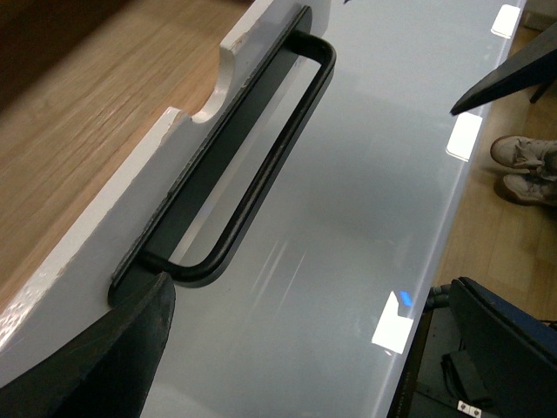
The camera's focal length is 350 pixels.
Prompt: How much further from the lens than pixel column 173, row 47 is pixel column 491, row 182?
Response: about 1.073 m

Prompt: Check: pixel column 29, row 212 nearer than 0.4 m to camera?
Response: yep

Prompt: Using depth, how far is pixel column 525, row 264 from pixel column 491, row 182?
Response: about 0.334 m

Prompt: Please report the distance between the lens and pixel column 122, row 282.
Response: about 0.137 m

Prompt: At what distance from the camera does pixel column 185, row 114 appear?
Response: about 0.139 m

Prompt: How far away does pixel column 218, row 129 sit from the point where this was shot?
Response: about 0.162 m

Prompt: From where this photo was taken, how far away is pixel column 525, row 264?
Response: about 1.180 m

